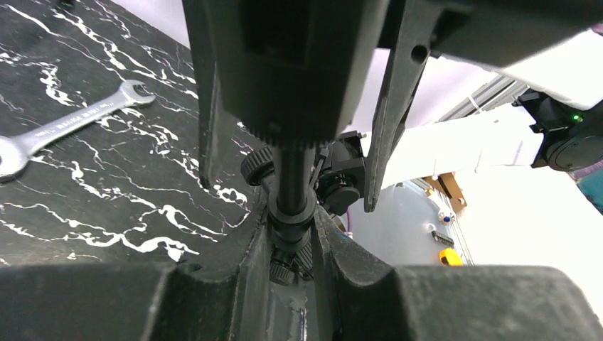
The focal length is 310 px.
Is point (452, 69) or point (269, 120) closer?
point (269, 120)

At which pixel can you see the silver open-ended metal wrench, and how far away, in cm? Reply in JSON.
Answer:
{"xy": [72, 123], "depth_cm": 33.1}

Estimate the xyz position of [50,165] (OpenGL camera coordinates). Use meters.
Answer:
(-0.243, 0.008, -0.300)

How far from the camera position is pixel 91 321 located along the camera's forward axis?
1.18 inches

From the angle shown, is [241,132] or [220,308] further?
[241,132]

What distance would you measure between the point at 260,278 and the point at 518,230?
7.604ft

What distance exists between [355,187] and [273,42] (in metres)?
0.334

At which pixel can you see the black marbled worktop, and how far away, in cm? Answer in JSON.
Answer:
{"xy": [107, 206], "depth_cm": 31.2}

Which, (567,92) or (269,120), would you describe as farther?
(567,92)

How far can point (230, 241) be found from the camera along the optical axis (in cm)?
9.6

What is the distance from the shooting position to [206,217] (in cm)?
37.6

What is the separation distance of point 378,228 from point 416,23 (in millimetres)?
497

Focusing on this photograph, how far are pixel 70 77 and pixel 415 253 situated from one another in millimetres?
646

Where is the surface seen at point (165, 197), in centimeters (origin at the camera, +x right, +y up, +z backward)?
(-15.2, -2.8, -35.7)

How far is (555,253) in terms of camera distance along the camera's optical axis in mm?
1685

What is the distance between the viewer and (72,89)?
36.3cm

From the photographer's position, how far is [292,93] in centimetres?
7.1

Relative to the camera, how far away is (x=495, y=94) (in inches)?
23.63

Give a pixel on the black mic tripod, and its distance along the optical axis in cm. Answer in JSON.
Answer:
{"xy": [293, 178], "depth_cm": 10.5}

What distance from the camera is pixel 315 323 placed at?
0.381 m
